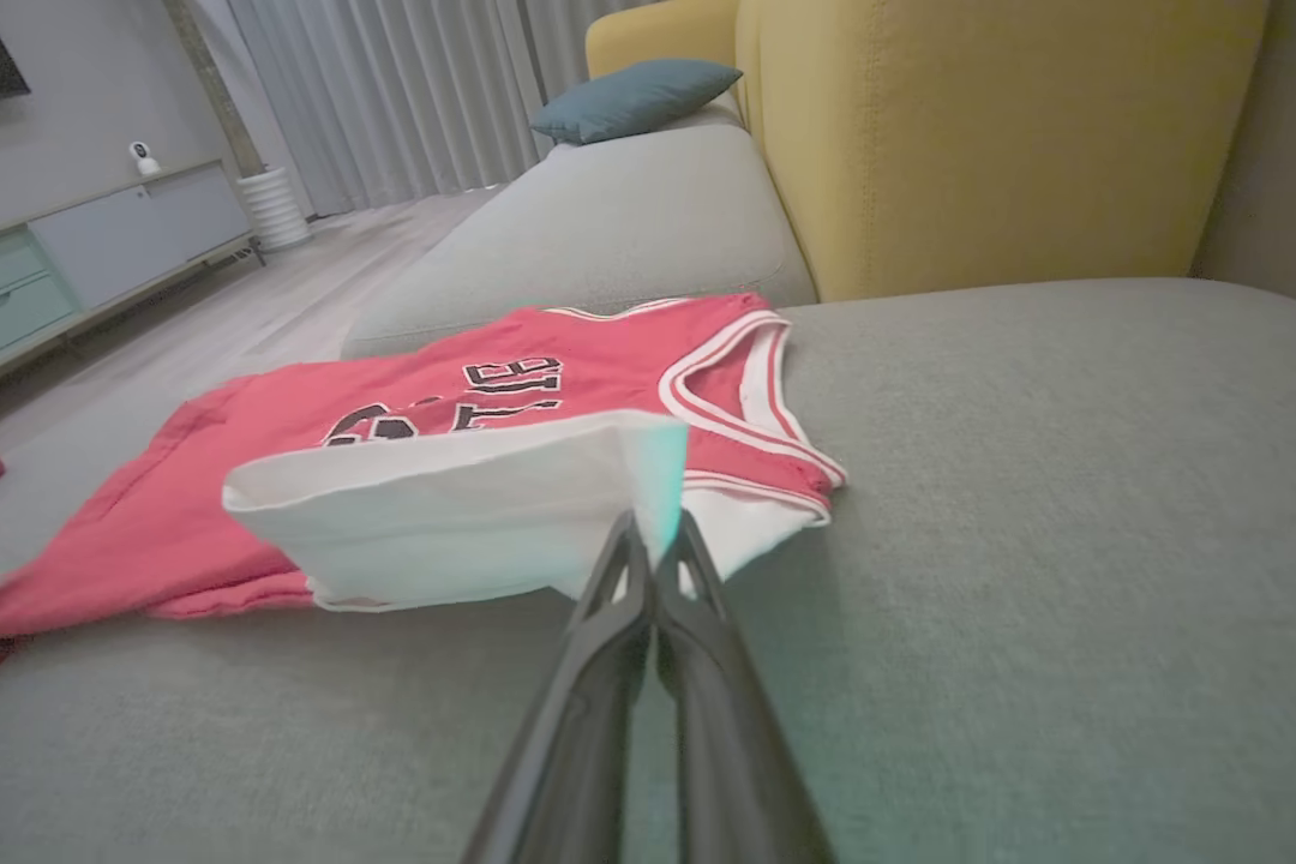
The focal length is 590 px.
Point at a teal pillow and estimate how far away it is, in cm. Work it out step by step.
Position in the image: (618, 106)
Edge pixels: (542, 134), (727, 66)
Apparent span = sqrt((727 - 542)^2 + (134 - 66)^2) = 197 px
Actual span ≈ 54.0 cm
Distance from the camera = focal length * actual span / apparent span = 590 * 54.0 / 197 = 161.7 cm
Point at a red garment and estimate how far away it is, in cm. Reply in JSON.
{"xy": [149, 553], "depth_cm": 27.9}
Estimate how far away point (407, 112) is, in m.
3.431
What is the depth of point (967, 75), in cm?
42.9
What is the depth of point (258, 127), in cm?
329.8
